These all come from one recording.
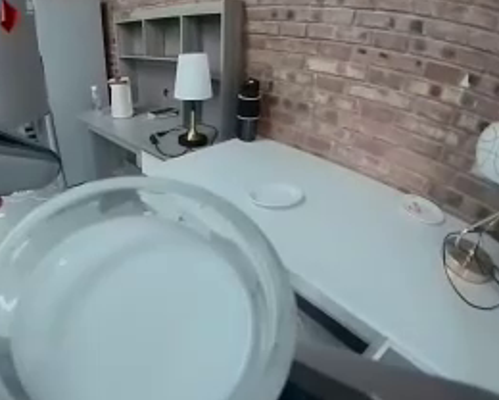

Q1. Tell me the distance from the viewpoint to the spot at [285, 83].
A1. 116.5 cm

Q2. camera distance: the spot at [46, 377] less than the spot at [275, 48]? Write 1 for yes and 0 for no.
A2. 1

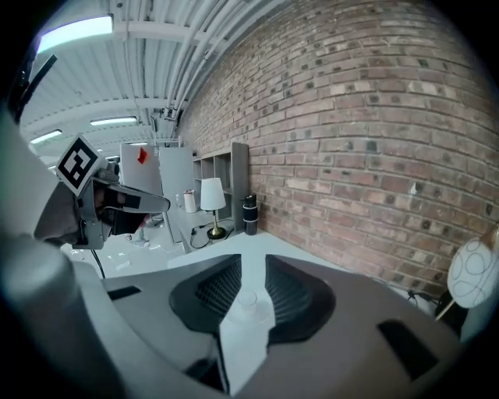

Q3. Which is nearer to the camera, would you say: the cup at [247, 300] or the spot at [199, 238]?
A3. the cup at [247, 300]

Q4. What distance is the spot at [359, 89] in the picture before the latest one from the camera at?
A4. 99.9 cm

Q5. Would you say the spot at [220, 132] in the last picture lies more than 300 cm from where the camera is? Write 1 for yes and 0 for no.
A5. 0

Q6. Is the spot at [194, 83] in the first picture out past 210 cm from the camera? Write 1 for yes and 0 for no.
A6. 0

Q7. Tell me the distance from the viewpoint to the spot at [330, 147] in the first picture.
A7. 114.8 cm

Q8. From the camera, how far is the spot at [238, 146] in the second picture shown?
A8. 70.3 cm

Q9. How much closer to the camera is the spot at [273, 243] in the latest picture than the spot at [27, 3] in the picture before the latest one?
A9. 55.9 cm

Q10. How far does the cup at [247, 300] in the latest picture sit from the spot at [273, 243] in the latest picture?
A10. 38.1 cm

